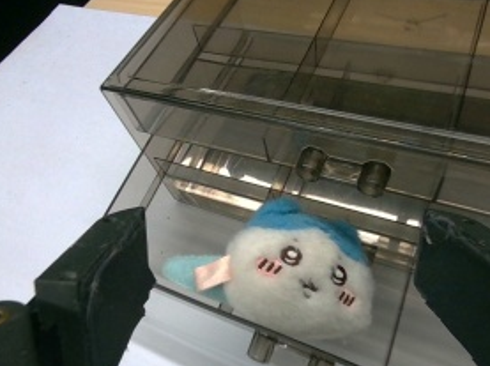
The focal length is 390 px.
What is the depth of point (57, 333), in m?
0.065
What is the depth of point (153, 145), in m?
0.210
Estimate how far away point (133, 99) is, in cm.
17.7
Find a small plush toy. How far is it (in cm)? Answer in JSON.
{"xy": [292, 278], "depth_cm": 14.9}
